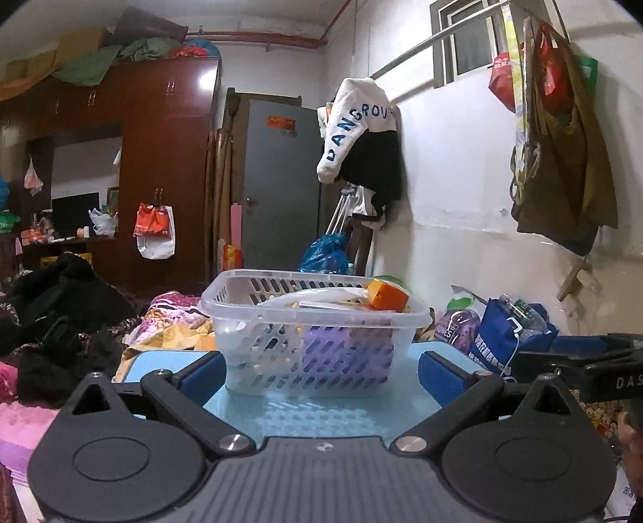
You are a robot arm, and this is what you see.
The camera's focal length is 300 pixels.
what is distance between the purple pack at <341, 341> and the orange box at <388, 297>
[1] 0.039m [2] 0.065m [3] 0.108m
[3]

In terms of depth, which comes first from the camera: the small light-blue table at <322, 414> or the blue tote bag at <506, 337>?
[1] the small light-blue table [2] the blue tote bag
[1]

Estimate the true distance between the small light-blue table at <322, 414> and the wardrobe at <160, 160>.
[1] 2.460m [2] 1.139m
[1]

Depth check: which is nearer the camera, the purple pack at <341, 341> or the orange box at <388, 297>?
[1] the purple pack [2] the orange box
[1]

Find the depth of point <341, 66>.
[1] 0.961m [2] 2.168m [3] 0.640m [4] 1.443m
[2]

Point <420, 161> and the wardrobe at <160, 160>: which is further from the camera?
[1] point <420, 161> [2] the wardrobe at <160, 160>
[2]

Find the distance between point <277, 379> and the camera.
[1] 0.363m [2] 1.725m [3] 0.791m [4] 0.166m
[1]

